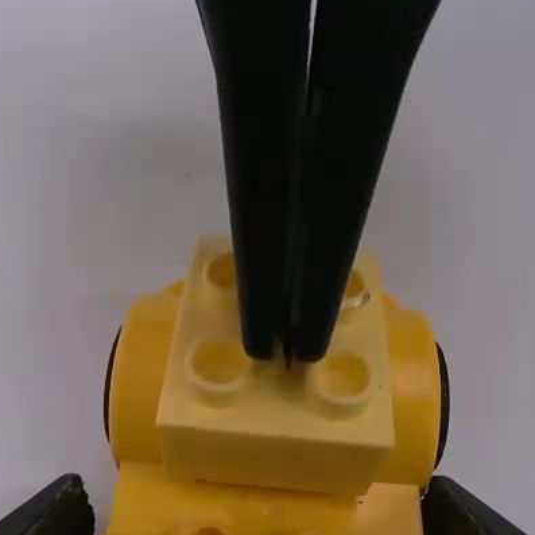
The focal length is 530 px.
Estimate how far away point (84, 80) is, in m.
0.197
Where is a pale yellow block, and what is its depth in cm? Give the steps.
Location: (272, 452)
Opposite edges: (171, 353), (391, 381)
Size in the image = √((391 − 171)² + (381 − 353)²) = 222 px
Real size ≈ 3.2 cm
Depth = focal length × real size ÷ size in the image = 530 × 3.2 ÷ 222 = 7.6 cm
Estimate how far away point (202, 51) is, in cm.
20.8
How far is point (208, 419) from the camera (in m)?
0.073
